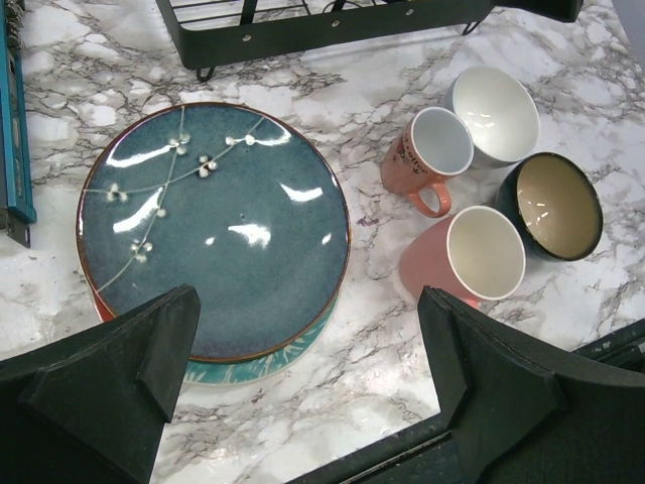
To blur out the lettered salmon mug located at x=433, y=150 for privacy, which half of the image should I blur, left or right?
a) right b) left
a)
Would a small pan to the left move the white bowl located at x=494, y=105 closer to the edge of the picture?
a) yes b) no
a)
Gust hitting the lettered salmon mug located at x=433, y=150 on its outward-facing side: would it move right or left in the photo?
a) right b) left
b)
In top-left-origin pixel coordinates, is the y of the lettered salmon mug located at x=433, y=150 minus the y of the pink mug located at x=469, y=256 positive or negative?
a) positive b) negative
b)
